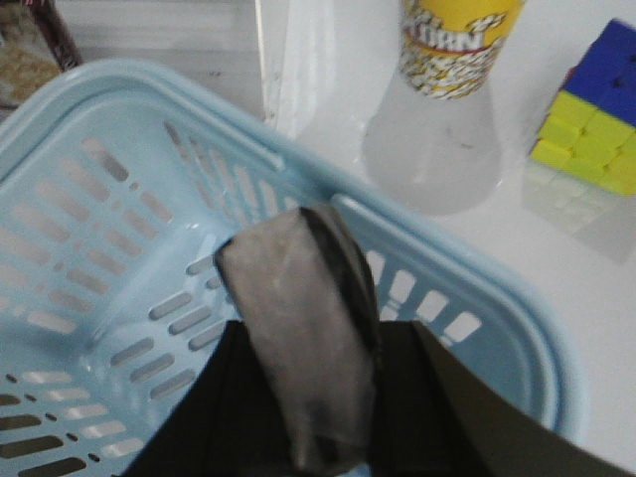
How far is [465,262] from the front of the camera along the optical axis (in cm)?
22.4

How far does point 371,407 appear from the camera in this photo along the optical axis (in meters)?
0.094

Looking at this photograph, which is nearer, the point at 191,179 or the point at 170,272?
the point at 191,179

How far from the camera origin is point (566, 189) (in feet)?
1.418

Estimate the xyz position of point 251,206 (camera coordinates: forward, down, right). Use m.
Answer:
(0.332, -0.014, -0.043)

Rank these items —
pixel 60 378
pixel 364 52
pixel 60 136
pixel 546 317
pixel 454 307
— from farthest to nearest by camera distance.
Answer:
pixel 364 52, pixel 60 378, pixel 60 136, pixel 454 307, pixel 546 317

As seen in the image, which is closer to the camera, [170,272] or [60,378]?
[60,378]

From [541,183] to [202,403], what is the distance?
41.9cm

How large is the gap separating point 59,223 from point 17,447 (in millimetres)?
133

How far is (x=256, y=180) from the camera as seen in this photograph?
28.4 cm

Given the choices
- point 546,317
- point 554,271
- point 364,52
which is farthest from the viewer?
point 364,52

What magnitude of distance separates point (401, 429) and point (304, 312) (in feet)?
0.089

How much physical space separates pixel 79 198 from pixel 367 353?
0.923 feet

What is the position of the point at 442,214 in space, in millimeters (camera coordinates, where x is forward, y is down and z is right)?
(430, -11, 112)

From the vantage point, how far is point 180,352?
1.297 feet

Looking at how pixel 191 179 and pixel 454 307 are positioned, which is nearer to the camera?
pixel 454 307

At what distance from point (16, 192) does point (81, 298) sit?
12.2 centimetres

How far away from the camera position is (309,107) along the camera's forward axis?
0.479 meters

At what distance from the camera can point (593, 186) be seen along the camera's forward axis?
43.2cm

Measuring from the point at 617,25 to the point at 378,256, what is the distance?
0.945ft

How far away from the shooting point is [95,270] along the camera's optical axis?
0.371m

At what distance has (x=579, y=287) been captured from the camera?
401mm

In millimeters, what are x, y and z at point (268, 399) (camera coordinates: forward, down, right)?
(96, 34, -9)
